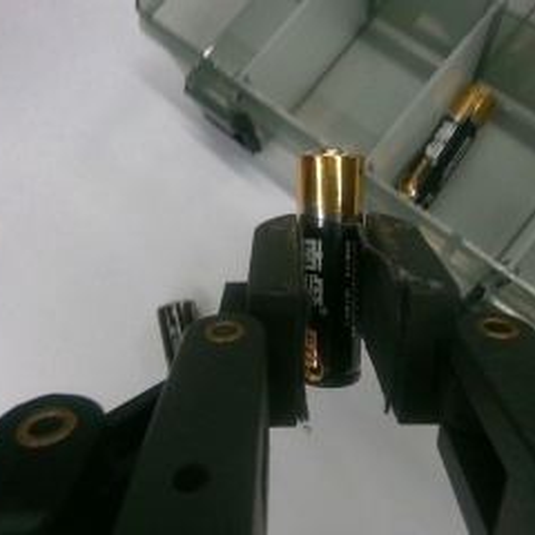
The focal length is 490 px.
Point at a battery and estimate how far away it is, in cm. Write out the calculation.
Location: (331, 172)
Opposite edges: (326, 386), (331, 150)
Apparent span = sqrt((331 - 326)**2 + (386 - 150)**2) = 236 px
Real span ~ 4.7 cm
Distance = focal length * real span / apparent span = 490 * 4.7 / 236 = 9.8 cm
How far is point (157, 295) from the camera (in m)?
0.183
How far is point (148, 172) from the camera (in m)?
0.193
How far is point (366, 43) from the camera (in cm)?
18.7
